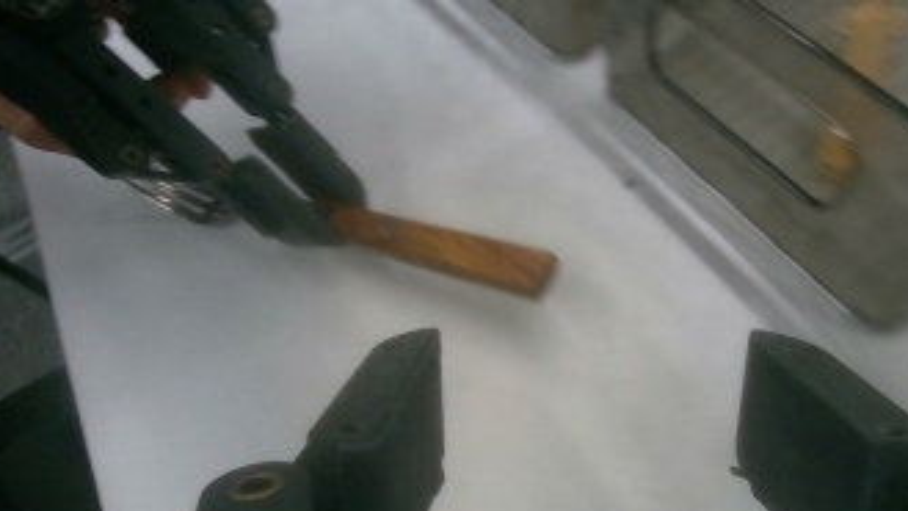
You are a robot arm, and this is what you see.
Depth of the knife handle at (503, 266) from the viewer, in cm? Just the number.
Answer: 19.1
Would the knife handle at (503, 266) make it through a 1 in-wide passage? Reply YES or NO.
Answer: YES
